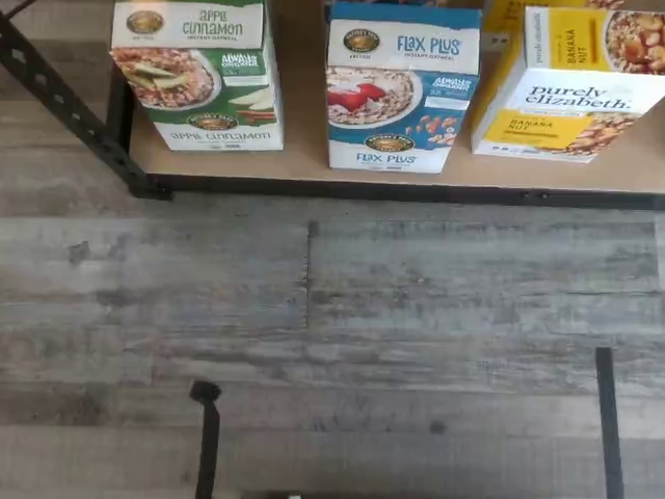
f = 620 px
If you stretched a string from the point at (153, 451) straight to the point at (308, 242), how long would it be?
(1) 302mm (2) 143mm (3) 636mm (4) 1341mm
1

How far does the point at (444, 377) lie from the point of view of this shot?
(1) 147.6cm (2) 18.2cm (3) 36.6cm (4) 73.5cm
4

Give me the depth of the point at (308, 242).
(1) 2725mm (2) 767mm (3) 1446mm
2

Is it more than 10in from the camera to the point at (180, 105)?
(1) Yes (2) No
1

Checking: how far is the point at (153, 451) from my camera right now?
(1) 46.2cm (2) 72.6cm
2

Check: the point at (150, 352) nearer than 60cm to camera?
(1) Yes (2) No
2

